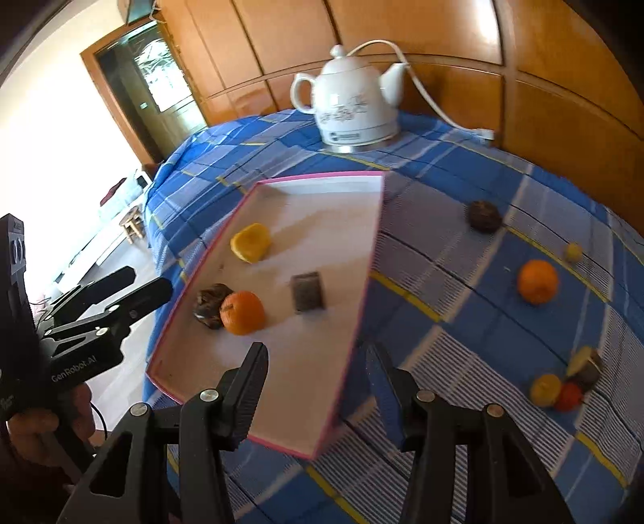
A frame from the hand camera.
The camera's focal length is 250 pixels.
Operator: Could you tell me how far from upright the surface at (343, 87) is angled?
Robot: 31 degrees.
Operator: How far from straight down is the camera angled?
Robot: 42 degrees.
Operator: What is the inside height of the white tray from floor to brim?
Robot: 2.5 centimetres.
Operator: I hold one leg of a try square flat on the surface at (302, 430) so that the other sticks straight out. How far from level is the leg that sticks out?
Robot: 89 degrees.
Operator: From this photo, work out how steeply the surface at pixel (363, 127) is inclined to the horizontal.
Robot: 87 degrees.
